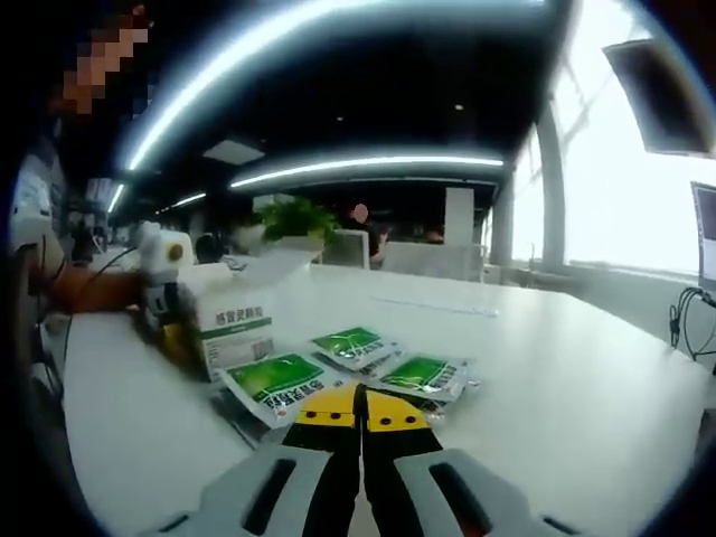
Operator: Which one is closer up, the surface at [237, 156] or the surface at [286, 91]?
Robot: surface at [286, 91]
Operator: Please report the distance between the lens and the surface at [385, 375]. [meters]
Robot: 0.19
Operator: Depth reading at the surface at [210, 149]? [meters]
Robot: 2.89
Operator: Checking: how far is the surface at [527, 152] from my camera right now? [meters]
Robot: 2.69
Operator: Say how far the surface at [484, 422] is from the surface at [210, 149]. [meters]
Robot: 4.49
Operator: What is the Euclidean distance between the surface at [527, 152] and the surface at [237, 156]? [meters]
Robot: 4.75
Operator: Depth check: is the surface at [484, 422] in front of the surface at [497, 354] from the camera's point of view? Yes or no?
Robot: yes
